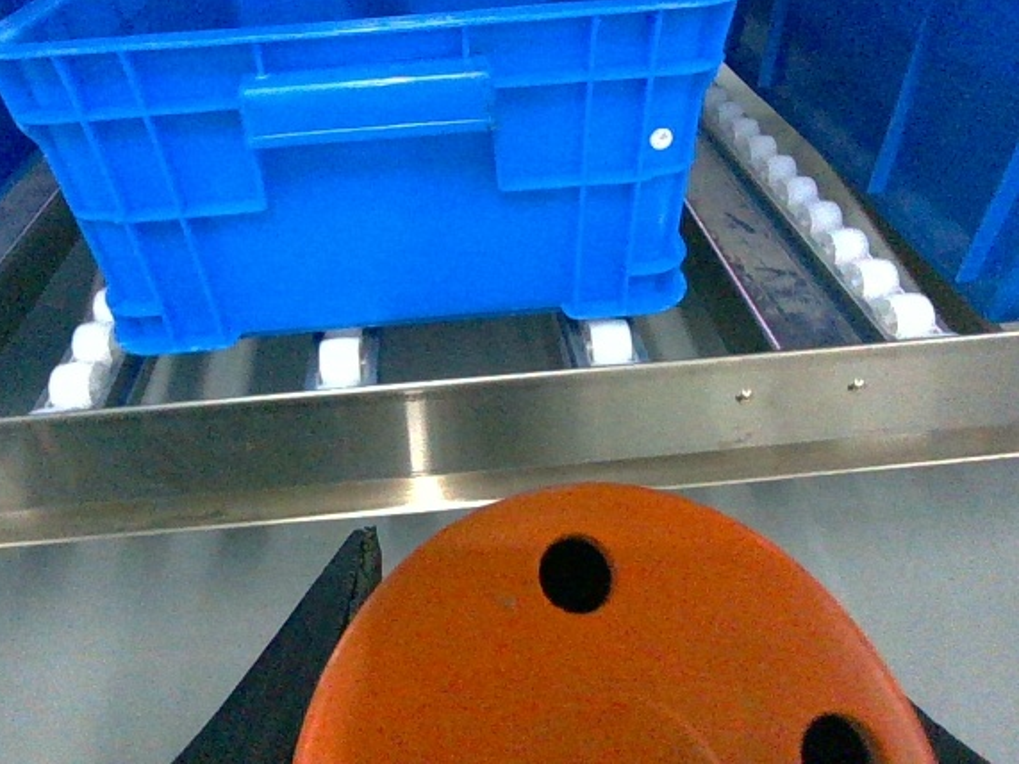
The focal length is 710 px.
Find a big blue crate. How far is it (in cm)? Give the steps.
Position in the image: (307, 116)
Edge pixels: (38, 141), (705, 87)
Apparent span = sqrt((705 - 38)^2 + (141 - 87)^2) = 669 px
Real span: about 29.7 cm
Depth = focal length * real span / apparent span = 710 * 29.7 / 669 = 31.5 cm
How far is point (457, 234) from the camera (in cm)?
35.4
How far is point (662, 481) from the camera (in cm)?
37.7
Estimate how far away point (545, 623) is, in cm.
6.8
